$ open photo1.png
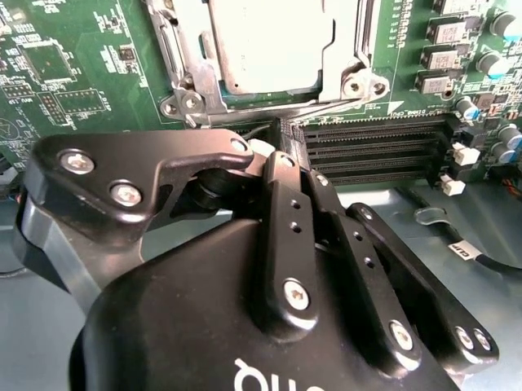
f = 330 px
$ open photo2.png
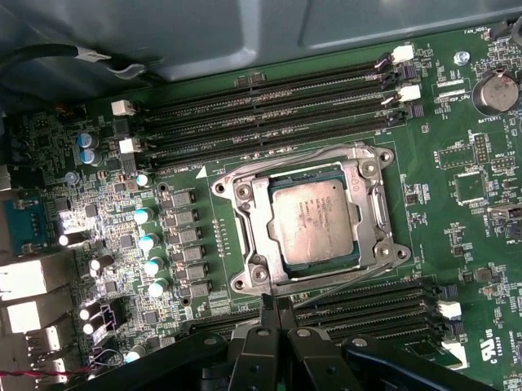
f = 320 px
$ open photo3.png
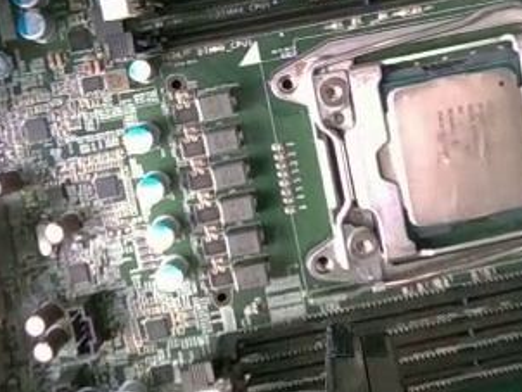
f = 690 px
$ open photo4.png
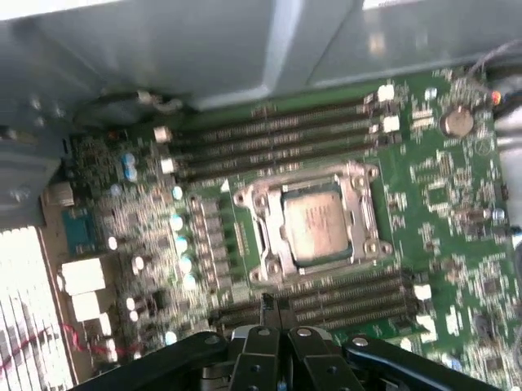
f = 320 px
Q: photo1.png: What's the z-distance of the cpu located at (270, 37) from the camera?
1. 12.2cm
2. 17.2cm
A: 1.
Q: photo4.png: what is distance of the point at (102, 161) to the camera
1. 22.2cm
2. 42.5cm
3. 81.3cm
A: 1.
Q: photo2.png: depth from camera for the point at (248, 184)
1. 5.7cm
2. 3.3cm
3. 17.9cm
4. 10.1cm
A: 3.
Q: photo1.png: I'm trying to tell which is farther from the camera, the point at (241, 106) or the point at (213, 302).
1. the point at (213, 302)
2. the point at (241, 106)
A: 2.
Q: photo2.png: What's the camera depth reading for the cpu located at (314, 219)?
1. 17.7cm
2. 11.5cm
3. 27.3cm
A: 1.
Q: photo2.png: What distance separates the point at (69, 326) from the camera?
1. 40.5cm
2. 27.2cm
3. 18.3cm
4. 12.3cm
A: 3.
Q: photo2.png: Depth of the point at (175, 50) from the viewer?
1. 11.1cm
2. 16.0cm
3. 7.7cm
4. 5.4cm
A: 2.
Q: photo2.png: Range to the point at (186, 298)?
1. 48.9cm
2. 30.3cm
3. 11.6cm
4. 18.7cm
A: 4.
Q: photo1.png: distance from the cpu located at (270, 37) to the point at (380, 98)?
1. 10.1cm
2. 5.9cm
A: 2.
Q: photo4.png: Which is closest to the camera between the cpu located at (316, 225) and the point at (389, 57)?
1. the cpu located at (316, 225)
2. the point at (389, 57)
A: 2.
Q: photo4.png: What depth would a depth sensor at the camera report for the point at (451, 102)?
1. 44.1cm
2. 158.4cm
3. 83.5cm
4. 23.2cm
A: 4.
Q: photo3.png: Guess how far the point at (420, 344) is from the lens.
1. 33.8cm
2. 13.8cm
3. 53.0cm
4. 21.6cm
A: 4.
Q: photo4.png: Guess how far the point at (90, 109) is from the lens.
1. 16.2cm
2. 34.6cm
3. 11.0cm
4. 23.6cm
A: 1.
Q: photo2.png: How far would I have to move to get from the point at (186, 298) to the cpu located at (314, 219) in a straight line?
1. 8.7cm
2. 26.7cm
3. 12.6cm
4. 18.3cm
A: 1.
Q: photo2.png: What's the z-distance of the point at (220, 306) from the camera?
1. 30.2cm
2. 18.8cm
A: 2.
